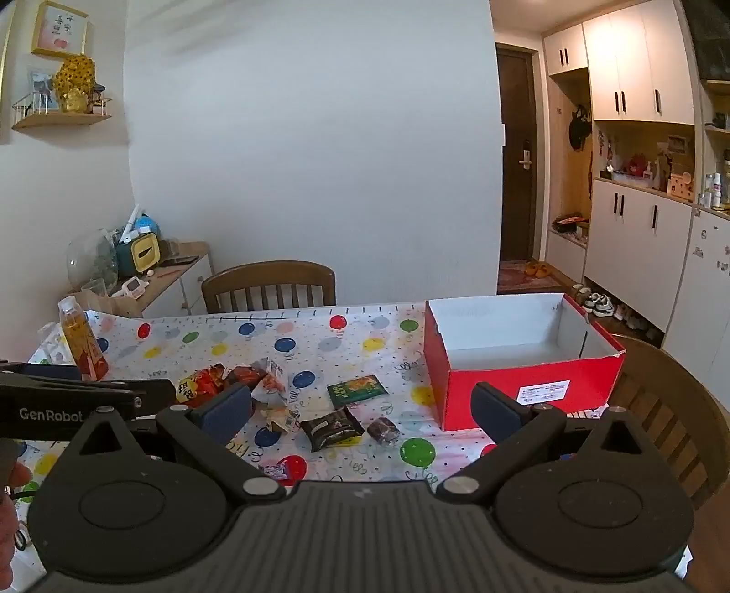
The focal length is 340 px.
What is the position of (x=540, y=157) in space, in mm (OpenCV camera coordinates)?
(1625, -1348, 2583)

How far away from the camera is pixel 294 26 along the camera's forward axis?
3.293ft

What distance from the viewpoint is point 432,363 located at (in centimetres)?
52.7

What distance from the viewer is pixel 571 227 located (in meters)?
2.531

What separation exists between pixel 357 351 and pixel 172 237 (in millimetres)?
1156

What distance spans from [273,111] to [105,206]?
776 mm

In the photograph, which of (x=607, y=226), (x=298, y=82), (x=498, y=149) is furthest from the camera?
(x=607, y=226)

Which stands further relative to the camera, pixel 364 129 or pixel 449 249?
pixel 449 249

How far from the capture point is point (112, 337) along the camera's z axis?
0.694 meters

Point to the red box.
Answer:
(525, 361)

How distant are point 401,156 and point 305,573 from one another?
1381 millimetres

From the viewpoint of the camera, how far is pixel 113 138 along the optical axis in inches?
40.23

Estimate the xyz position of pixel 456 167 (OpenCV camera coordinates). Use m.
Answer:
(0.388, -0.565, 1.278)

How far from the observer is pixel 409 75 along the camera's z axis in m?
1.113

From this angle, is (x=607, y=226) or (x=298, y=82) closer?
(x=298, y=82)

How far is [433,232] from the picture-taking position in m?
1.394

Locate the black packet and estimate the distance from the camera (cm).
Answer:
(331, 428), 43.0 cm

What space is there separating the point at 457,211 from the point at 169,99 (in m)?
1.336

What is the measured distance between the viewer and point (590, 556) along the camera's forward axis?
0.032 meters
